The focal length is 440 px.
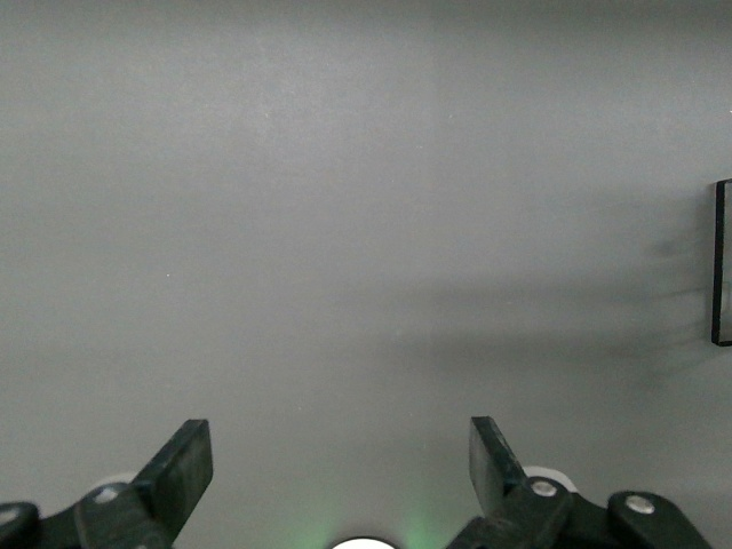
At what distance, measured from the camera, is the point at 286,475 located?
0.67 metres

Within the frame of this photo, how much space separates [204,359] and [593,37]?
653 millimetres

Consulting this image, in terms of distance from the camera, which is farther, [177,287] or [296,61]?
[177,287]

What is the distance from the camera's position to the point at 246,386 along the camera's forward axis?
0.64m

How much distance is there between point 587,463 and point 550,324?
23.1 centimetres

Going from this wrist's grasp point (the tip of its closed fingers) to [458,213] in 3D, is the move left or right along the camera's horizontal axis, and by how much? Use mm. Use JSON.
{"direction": "right", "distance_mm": 125}

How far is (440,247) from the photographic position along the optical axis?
58.7 cm

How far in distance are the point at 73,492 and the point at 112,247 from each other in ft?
1.30

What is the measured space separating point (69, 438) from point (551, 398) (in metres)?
0.71

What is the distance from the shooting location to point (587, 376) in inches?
24.63

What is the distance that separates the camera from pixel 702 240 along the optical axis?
58.1 cm

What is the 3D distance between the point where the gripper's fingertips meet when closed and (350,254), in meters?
0.44

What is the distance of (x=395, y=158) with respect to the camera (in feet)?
1.84

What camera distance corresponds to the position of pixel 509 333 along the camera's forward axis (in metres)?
0.61

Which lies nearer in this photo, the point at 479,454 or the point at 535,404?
the point at 479,454

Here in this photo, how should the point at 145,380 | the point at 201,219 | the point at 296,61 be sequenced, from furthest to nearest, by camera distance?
the point at 145,380 → the point at 201,219 → the point at 296,61

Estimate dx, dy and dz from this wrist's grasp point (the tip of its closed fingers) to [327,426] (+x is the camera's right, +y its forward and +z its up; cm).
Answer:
(-5.1, 48.4, -15.3)

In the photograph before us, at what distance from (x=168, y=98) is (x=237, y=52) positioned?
10.4cm

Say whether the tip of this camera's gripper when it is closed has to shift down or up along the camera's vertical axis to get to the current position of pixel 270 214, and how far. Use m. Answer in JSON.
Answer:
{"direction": "up", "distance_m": 0.147}

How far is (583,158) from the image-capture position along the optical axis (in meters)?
0.56

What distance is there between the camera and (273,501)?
68.0 centimetres

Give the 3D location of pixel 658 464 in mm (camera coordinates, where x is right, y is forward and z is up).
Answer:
(430, 655, -277)

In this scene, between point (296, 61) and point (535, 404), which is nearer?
point (296, 61)

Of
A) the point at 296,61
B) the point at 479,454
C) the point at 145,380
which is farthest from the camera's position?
the point at 145,380

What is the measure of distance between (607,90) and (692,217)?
202mm

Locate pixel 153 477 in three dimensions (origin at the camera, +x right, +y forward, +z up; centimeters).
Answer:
(-5.6, 11.5, -5.2)

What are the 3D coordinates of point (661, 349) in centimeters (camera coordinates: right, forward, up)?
(40.9, 61.5, -9.8)
